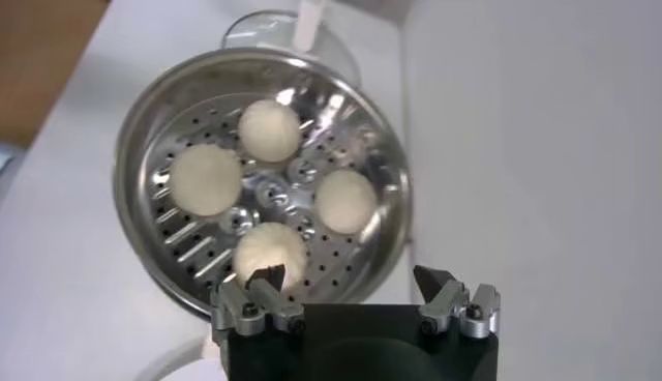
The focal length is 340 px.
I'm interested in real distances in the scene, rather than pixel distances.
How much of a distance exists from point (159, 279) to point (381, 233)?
0.226m

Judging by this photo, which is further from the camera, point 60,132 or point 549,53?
point 60,132

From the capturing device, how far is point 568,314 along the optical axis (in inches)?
12.94

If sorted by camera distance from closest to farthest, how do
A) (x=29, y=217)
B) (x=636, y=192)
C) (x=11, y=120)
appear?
(x=636, y=192) → (x=29, y=217) → (x=11, y=120)

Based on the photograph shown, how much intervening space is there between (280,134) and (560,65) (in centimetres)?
33.2

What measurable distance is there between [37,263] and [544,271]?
0.594m

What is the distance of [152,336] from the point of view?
0.428 metres

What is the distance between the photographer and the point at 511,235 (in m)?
0.413

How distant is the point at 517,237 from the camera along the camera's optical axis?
40.5 cm

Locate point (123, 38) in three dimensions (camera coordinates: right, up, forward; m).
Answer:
(-0.371, 0.273, 0.597)

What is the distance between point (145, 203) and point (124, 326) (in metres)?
0.186

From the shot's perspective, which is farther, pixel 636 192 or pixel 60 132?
pixel 60 132

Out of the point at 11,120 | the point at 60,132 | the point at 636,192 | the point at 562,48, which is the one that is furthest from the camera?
the point at 11,120

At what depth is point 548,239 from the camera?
36.5cm

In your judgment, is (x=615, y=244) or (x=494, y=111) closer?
(x=615, y=244)

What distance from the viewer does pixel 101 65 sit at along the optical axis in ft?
1.842

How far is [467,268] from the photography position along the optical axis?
1.553 feet

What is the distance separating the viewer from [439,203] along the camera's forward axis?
22.44 inches

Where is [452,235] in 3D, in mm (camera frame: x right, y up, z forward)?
(178, -62, 518)

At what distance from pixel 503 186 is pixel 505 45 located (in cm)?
21.1

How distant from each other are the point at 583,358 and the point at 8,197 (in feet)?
2.216

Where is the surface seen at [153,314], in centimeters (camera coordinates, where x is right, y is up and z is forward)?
(-23.3, -15.4, 43.8)

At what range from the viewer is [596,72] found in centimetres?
35.1
